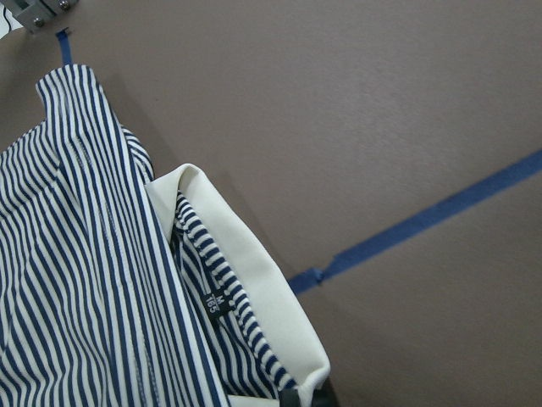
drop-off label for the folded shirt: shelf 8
Q: In this picture, how far from the camera is the point at x=365, y=305?
A: 19.1 cm
Q: how far is the point at x=216, y=381 from the point at x=35, y=269 in real life
A: 14.5 cm
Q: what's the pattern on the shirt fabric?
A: navy and white stripes
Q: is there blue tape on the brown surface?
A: Yes, there's blue tape running across it.
Q: So how far away from us is the point at x=349, y=182 in this picture?
A: 22.2 cm
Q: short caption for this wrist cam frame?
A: Striped shirt on a taped brown surface
Q: Is it the case that the point at x=216, y=381 lies farther from the camera than the point at x=4, y=74? (Y/N)
A: N
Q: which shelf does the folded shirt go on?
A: shelf 8
